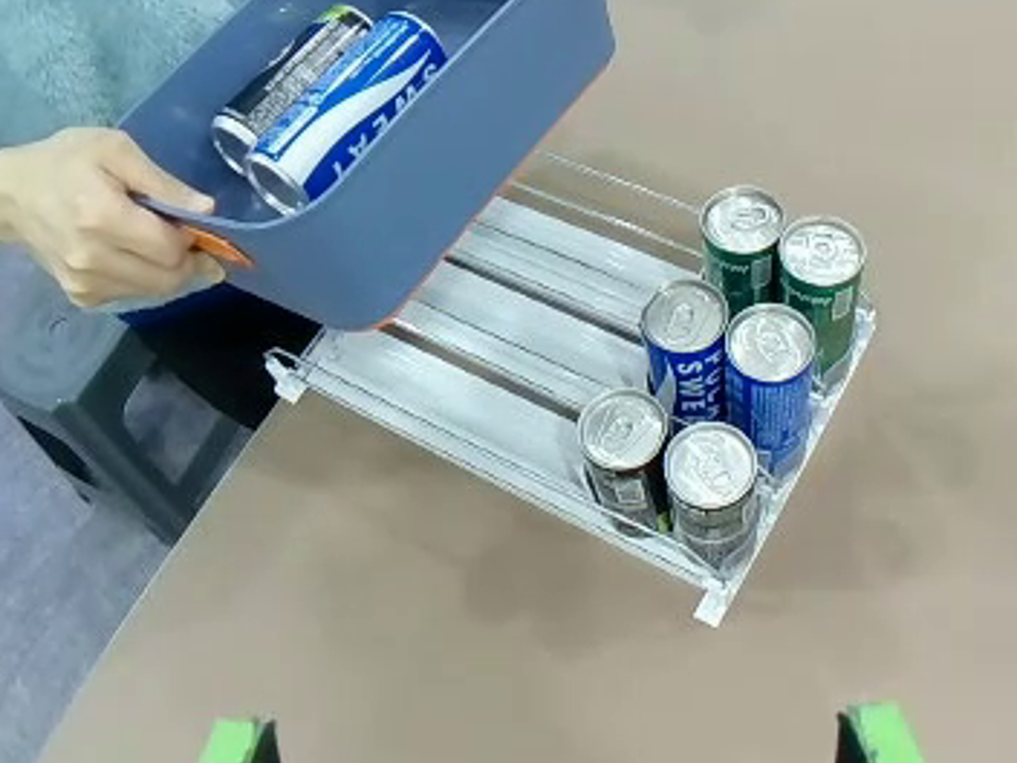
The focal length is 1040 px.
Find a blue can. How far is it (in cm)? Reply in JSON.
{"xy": [772, 342], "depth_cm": 57.8}
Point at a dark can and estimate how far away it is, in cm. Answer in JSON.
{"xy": [619, 426], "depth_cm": 58.8}
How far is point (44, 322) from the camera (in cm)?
149.9
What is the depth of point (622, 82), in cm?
88.3
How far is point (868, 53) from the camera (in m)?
0.86
